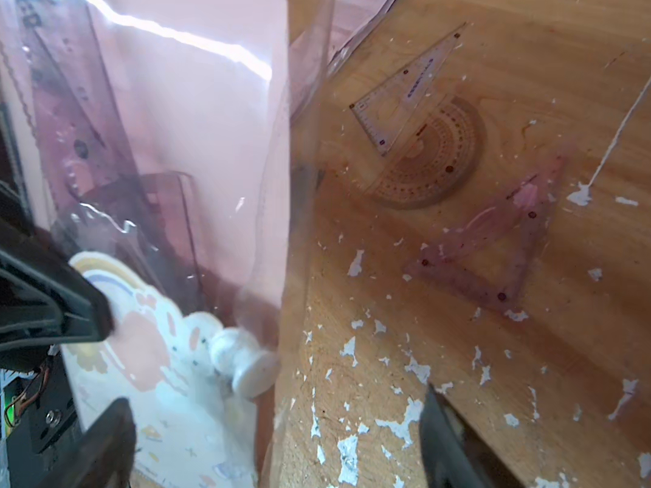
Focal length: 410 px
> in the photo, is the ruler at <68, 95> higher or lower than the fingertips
higher
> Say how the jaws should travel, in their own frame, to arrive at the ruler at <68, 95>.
left by 2.0 inches; up by 2.5 inches; forward by 1.2 inches
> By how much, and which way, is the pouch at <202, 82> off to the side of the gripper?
left by 0.7 inches
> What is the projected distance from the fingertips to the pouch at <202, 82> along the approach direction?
0.8 inches
